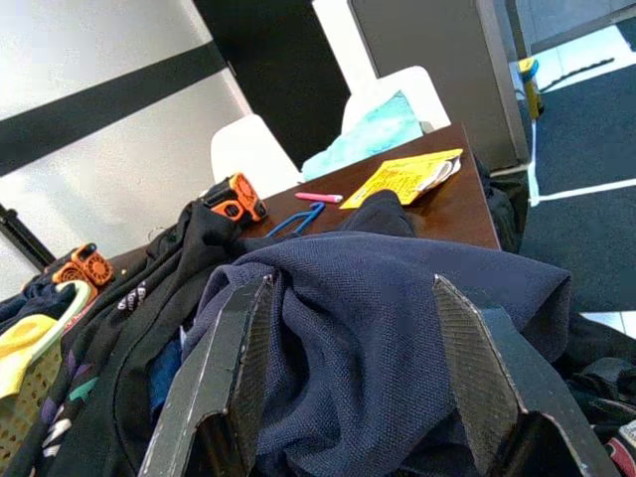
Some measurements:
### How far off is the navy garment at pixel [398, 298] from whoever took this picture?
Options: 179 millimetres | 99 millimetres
179 millimetres

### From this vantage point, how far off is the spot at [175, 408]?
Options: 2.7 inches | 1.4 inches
2.7 inches

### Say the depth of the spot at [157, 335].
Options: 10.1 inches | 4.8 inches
10.1 inches

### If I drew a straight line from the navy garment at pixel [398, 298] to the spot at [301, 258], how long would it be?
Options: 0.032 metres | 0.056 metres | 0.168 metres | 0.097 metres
0.056 metres

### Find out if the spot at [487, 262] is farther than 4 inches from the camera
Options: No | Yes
Yes

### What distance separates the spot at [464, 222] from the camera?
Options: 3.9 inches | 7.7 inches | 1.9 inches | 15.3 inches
15.3 inches

